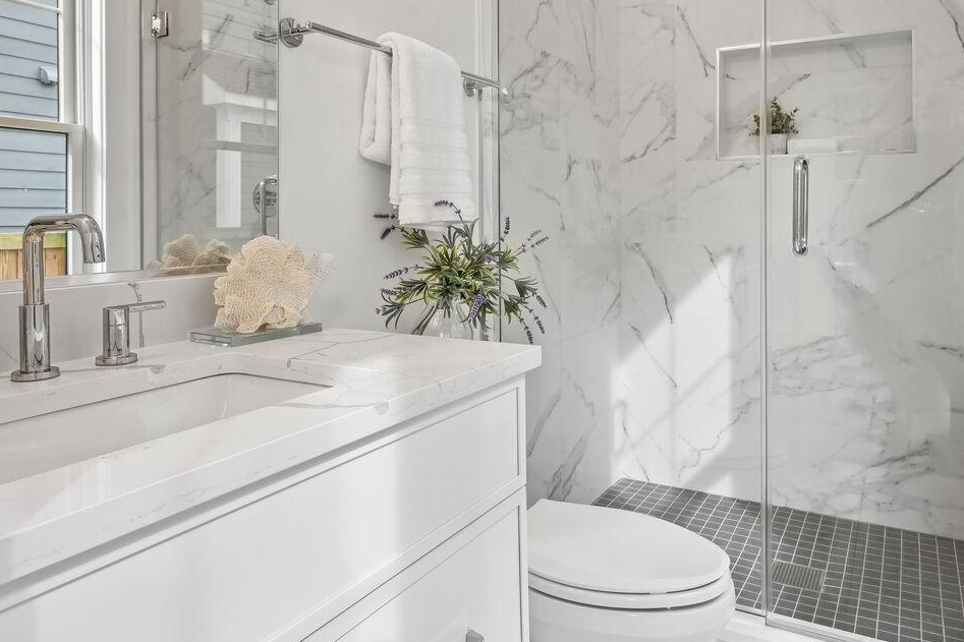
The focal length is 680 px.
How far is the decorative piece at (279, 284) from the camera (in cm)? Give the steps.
Edges: (215, 279), (323, 279)
True size ≈ 18.4 cm
Size in pixels = 323 - 215 = 108 px
Depth = focal length * true size / size in pixels = 680 * 18.4 / 108 = 115.9 cm
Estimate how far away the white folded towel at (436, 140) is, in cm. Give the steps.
Edges: (412, 37), (433, 226)
True size ≈ 43.8 cm
Size in pixels = sqrt((433 - 412)^2 + (226 - 37)^2) = 190 px
Depth = focal length * true size / size in pixels = 680 * 43.8 / 190 = 156.8 cm
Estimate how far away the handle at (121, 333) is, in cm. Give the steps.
Edges: (103, 308), (163, 308)
True size ≈ 8.3 cm
Size in pixels = 163 - 103 = 60 px
Depth = focal length * true size / size in pixels = 680 * 8.3 / 60 = 94.1 cm
